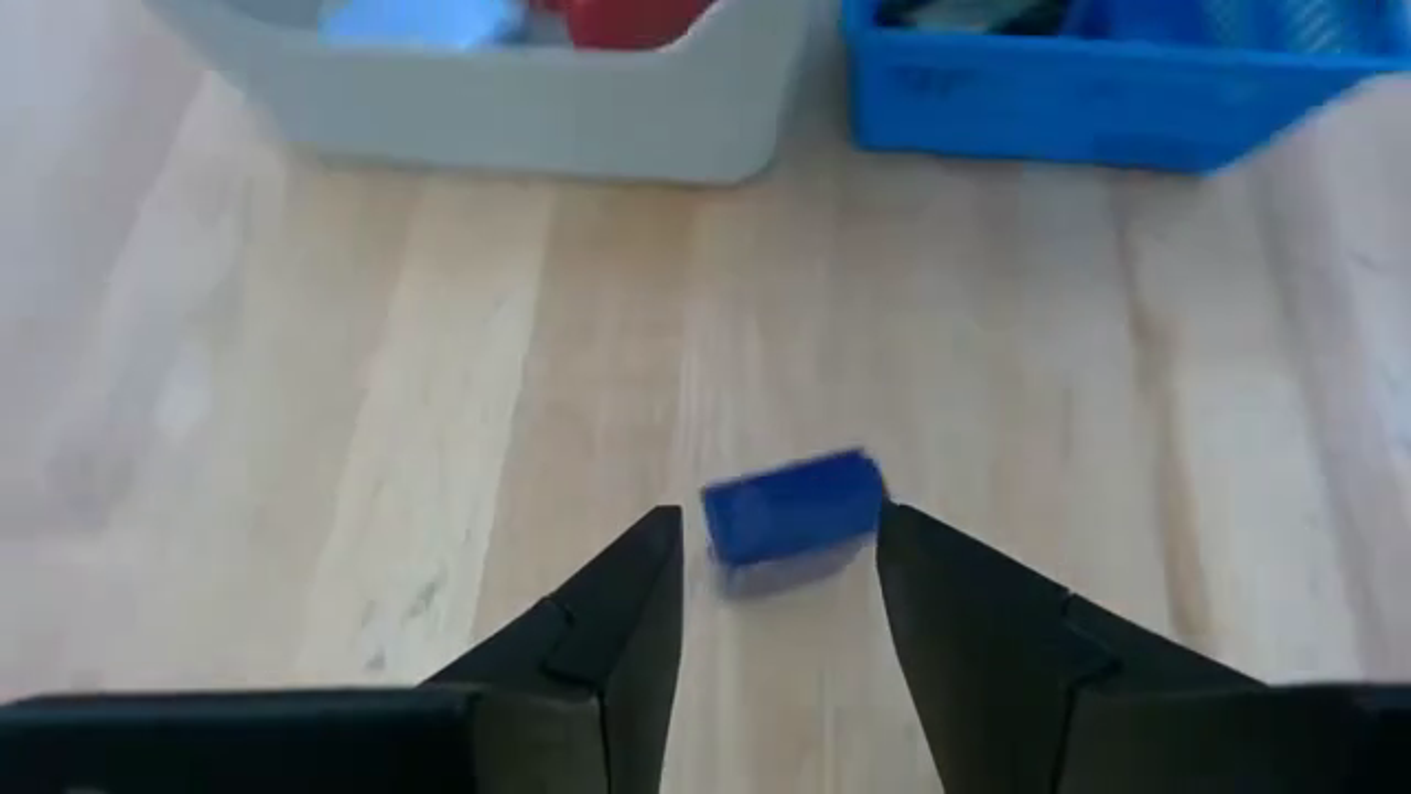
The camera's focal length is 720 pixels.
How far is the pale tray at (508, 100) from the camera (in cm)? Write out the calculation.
Actual span ≈ 16.4 cm
Edge pixels: (248, 92), (790, 92)
Apparent span = 790 - 248 = 542 px
Distance from the camera = focal length × actual span / apparent span = 720 × 16.4 / 542 = 21.8 cm
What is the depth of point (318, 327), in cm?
22.6
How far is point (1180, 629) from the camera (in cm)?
18.9
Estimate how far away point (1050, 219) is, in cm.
23.8
